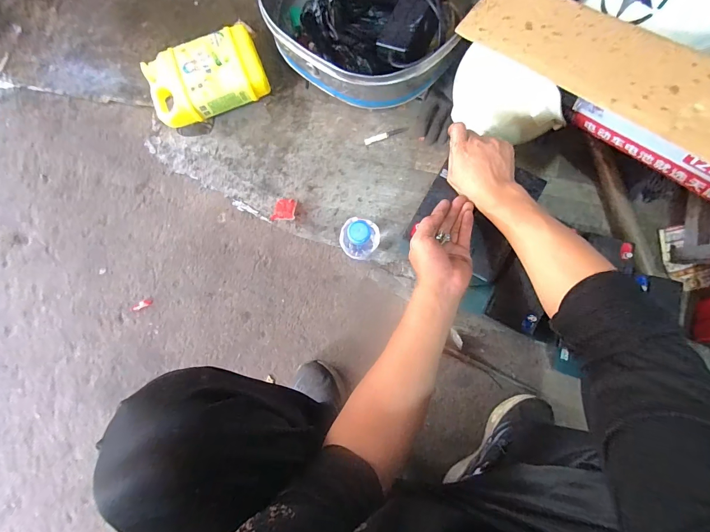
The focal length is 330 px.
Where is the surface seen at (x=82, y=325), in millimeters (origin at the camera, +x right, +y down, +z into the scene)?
(-560, 122, 704)

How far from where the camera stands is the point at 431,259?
16.37 inches

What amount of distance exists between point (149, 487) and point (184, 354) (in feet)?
1.51

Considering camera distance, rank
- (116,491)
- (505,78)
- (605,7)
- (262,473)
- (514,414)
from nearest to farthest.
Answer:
(116,491) < (262,473) < (605,7) < (505,78) < (514,414)

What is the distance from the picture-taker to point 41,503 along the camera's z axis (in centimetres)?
67.3

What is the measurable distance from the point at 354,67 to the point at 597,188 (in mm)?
532

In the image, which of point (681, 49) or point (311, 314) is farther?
point (311, 314)

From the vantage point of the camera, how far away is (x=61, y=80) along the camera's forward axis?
743 mm

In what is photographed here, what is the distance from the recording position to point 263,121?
704 mm

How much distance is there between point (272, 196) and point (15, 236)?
0.54m

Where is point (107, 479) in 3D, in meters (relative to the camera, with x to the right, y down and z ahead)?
(-0.181, 0.157, 0.252)

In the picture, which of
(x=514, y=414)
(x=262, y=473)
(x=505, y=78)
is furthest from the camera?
(x=514, y=414)

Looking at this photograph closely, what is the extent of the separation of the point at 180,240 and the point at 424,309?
548 mm

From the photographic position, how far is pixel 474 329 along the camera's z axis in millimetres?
642

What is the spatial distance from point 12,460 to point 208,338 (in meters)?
0.44

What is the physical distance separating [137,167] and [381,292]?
584mm

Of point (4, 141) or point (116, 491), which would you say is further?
point (4, 141)

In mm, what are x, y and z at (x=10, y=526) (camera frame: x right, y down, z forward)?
(-678, 516, 686)

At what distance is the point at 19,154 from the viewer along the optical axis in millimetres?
741

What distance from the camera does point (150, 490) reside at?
0.26 meters

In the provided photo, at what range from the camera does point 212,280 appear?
0.69 metres

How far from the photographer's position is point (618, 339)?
0.28m
